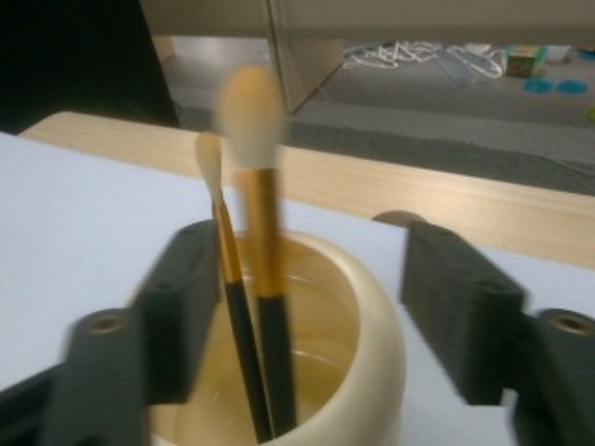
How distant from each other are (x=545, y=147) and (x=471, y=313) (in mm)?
1688

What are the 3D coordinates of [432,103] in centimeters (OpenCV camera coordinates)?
(59.0, -52.9, 181.3)

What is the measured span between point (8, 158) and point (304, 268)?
0.46m

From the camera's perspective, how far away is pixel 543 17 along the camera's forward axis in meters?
1.27

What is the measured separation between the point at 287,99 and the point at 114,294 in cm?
164.7

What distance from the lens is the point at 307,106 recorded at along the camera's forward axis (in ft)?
6.33

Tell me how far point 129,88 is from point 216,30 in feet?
1.85

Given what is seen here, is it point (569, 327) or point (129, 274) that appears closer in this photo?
point (569, 327)

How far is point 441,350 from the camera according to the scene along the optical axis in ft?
0.27

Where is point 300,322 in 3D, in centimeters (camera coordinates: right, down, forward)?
(0.1, 4.7, 19.2)

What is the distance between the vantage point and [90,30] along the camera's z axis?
127.8 cm

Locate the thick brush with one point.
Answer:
(257,186)

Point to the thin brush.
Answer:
[220,231]

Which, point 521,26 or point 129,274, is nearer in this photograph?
point 129,274

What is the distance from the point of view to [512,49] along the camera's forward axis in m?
1.89

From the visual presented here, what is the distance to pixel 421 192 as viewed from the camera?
34.8cm

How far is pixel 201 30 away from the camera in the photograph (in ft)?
5.84

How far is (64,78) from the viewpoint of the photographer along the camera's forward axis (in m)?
1.29

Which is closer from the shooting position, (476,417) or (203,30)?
(476,417)
